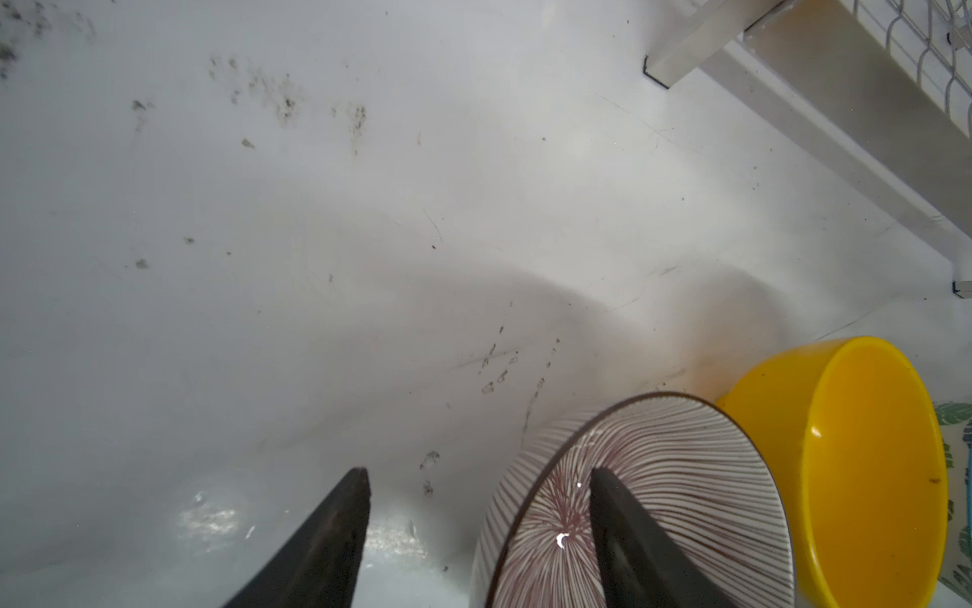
Is my end effector aligned on the patterned bowl located at (690,465) inside 5 cm? Answer yes or no.
No

Determine if the end effector, advanced 6.4 cm along its pointing direction, would still be short of the patterned bowl located at (690,465). Answer yes or no.
No

